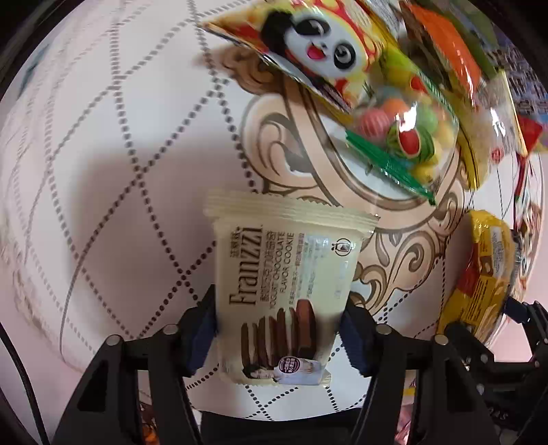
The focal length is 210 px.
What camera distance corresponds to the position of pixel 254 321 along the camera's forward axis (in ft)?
0.262

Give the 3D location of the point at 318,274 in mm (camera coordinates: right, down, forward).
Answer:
(18, 17, 78)

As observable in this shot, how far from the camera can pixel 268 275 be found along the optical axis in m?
0.077

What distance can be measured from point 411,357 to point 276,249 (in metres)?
0.065

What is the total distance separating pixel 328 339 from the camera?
82 millimetres

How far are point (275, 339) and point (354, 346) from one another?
0.033m

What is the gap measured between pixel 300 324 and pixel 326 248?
35 millimetres

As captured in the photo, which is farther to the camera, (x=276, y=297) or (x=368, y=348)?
(x=276, y=297)

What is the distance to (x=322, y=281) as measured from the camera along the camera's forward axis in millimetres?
79

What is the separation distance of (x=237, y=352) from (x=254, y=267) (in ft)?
0.142

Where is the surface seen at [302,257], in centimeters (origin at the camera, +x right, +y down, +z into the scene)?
(1.2, 1.0, 7.6)

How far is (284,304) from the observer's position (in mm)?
79

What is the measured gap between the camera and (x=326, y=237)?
7.5cm

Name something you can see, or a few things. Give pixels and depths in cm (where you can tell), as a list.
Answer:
- panda snack bag (315,45)
- cream Franzzi cookie pack (284,284): 7.8 cm
- patterned white tablecloth (103,154)
- orange packet (449,48)

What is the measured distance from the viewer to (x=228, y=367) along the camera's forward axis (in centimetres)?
8.3

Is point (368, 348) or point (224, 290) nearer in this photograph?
point (368, 348)

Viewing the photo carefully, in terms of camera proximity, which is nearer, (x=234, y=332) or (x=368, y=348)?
(x=368, y=348)

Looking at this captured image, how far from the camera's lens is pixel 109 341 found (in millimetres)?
51
